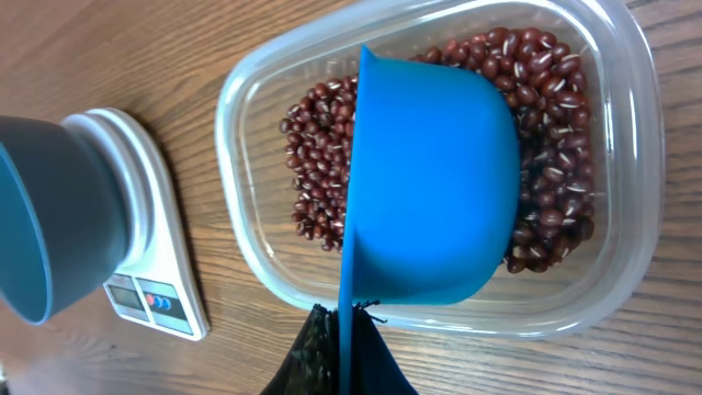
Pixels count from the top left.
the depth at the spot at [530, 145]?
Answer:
0.12 metres.
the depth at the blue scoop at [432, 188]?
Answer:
0.10 metres.
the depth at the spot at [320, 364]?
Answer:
0.06 metres.
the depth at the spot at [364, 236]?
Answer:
0.10 metres.
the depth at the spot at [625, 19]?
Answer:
0.14 metres.
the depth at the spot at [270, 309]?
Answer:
0.28 metres.
